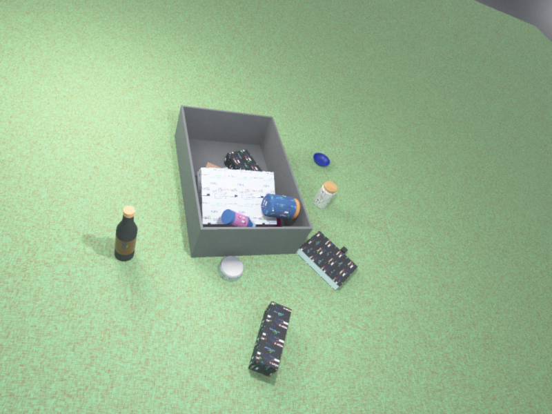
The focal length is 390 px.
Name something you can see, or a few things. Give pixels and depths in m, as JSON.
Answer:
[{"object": "bottle", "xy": [125, 236], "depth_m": 1.123}, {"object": "can", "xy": [230, 268], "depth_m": 1.301}, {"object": "book", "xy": [326, 260], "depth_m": 1.470}]

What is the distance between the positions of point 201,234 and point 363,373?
700 mm

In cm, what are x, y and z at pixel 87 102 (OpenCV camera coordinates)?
(-78.4, -43.5, 160.1)

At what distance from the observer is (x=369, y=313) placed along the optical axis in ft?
4.683

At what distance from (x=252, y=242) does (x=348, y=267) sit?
1.343 ft

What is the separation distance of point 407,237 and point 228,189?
0.892 metres

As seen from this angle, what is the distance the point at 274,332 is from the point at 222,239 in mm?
340

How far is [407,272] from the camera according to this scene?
1.628m

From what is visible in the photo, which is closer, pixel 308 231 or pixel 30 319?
pixel 30 319

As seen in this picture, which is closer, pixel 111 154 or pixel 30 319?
pixel 30 319

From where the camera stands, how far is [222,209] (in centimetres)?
133.8

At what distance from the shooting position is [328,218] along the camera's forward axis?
1666 millimetres

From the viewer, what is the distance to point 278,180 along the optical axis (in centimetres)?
161.3

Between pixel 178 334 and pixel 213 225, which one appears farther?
pixel 213 225

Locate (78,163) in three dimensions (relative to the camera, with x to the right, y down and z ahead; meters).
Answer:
(-0.717, -0.159, 1.398)

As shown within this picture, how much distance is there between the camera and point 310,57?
255.6cm

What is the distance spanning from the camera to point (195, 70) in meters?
2.011

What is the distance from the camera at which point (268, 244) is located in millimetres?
1373
